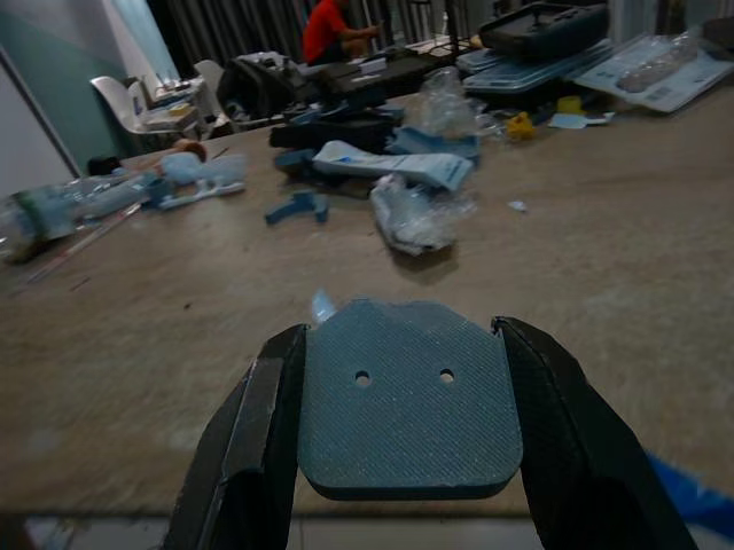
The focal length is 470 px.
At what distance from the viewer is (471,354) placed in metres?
0.098

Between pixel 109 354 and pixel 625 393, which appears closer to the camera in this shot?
pixel 625 393

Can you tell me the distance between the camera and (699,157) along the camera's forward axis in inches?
13.74

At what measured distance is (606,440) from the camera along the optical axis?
2.76 inches

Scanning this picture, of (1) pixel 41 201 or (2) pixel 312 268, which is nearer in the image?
(2) pixel 312 268

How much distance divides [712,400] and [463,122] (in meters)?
0.352

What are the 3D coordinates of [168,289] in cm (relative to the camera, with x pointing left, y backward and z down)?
(16.4, -38.5, 1.6)

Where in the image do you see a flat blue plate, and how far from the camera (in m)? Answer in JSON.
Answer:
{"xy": [404, 395], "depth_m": 0.092}

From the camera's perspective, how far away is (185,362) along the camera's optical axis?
0.291m

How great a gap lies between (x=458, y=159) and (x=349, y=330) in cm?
31.4

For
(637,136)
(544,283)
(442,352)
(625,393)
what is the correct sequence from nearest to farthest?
(442,352), (625,393), (544,283), (637,136)

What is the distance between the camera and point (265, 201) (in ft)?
1.659

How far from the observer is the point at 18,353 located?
1.157ft

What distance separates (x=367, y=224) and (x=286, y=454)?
0.324 m

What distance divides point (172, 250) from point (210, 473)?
16.65 inches

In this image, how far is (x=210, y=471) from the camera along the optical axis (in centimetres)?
6.8

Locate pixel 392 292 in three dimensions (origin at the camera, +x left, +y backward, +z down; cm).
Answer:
(-1.6, -30.1, 1.5)

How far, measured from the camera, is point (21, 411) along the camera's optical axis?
0.944 ft
